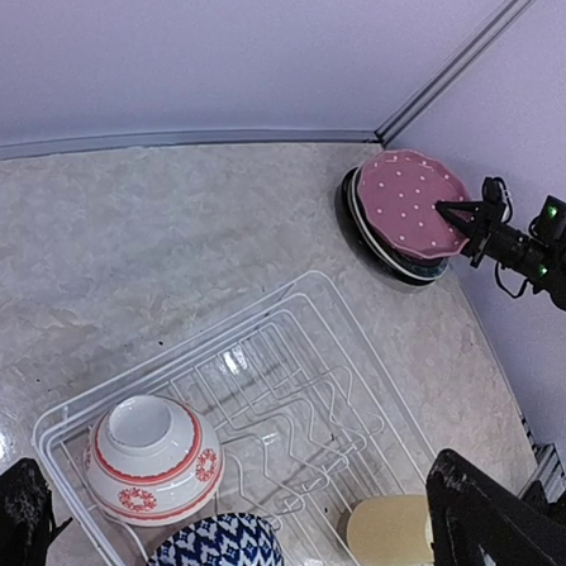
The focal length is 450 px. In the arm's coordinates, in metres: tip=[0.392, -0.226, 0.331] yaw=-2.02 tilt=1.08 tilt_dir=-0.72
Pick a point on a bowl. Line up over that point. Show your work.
Bowl: pixel (155, 455)
Spot straight below the gripper: (75, 498)
Offset right in the image ≈ 0.039 m
Offset up in the image ≈ 0.033 m
Image right, in the arm's axes = (cos(yaw), sin(yaw)) = (cos(-2.02), sin(-2.02)) = (-0.434, -0.901)
Image up, in the arm's axes = (-sin(yaw), cos(yaw)) = (0.901, -0.434)
Move = offset right × image right + offset up × image up = 0.039 × (-0.434, -0.901) + 0.033 × (0.901, -0.434) = (0.013, -0.049) m
Goal = tip + move = (0.392, -0.226) + (0.013, -0.049) = (0.405, -0.275) m
Length of the move = √(0.013² + (-0.049)²) = 0.051 m
Lined up to begin with (within 0.02 m)? 0.051 ≥ 0.02, so no
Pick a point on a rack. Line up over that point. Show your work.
Rack: pixel (320, 433)
Spot straight below the gripper: (75, 498)
Offset right in the image ≈ 0.264 m
Offset up in the image ≈ 0.081 m
Image right, in the arm's axes = (cos(yaw), sin(yaw)) = (cos(-2.02), sin(-2.02)) = (-0.434, -0.901)
Image up, in the arm's axes = (-sin(yaw), cos(yaw)) = (0.901, -0.434)
Move = offset right × image right + offset up × image up = 0.264 × (-0.434, -0.901) + 0.081 × (0.901, -0.434) = (-0.042, -0.273) m
Goal = tip + move = (0.392, -0.226) + (-0.042, -0.273) = (0.350, -0.499) m
Length of the move = √((-0.042)² + (-0.273)²) = 0.276 m
Lined up to begin with (within 0.02 m)? 0.276 ≥ 0.02, so no
